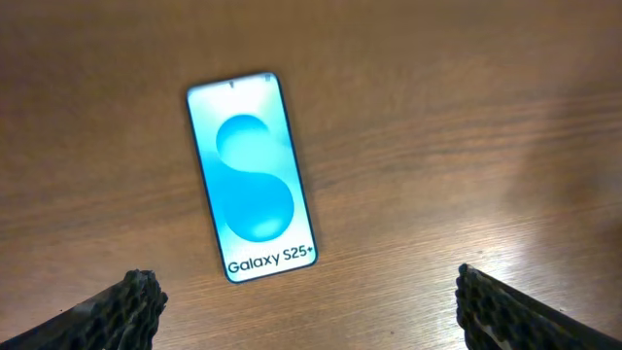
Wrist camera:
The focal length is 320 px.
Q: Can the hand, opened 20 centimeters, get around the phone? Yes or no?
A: Yes
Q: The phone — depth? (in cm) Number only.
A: 24.9
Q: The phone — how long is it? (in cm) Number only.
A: 15.7
